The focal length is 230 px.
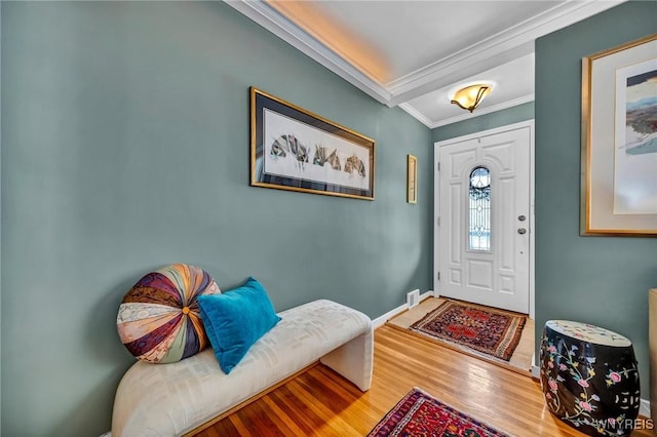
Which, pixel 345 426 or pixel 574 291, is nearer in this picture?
pixel 345 426

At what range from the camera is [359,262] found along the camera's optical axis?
238 centimetres

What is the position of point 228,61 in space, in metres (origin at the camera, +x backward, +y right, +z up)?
(-1.48, -0.63, 1.00)

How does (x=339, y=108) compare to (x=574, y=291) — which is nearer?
(x=574, y=291)

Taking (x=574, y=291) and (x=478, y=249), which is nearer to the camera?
(x=574, y=291)

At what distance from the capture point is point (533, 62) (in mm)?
2168

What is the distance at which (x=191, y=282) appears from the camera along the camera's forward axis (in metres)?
1.20

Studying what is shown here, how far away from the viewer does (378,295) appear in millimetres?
2586

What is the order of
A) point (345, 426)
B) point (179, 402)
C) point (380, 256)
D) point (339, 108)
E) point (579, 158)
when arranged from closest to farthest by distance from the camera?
point (179, 402) → point (345, 426) → point (579, 158) → point (339, 108) → point (380, 256)

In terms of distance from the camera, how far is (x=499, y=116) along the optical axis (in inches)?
118

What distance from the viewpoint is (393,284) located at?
110 inches

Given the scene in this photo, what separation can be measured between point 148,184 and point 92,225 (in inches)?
11.3

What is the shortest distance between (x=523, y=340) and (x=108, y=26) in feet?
12.4

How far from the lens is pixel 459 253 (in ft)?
10.9

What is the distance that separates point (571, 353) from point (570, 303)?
1.52 feet

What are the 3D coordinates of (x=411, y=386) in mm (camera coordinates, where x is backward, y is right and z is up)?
(-1634, 580, -1178)

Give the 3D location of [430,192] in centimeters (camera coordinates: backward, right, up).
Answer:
(-357, 157, 40)

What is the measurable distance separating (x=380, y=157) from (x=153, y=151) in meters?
2.11

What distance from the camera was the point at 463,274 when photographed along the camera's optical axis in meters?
3.27

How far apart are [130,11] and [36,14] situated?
1.15ft

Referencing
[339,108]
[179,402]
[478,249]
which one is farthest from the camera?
[478,249]

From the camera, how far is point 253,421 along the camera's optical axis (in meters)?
1.34

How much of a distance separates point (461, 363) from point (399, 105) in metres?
2.81
